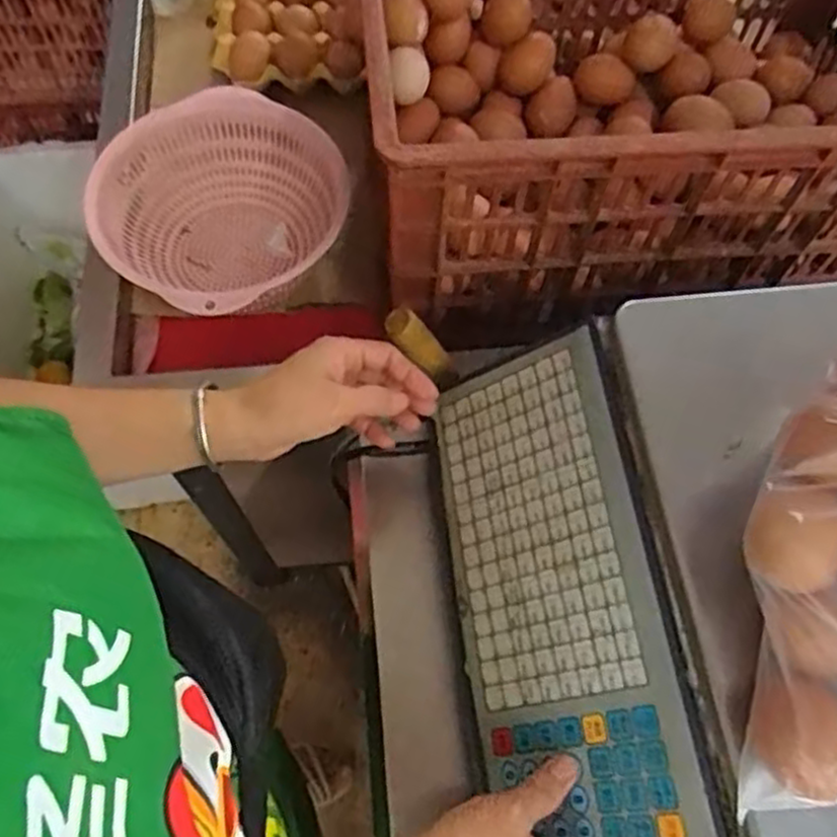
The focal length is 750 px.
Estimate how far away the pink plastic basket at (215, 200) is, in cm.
69.2
